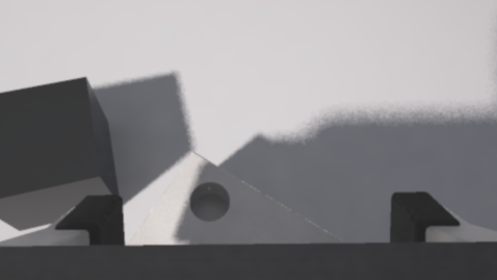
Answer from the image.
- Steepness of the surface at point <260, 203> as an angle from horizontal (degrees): 0
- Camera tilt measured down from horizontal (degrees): 67
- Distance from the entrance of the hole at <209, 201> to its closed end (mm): 13
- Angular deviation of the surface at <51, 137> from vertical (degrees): 90
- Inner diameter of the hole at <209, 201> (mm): 13
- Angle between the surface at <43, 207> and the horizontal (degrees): 90
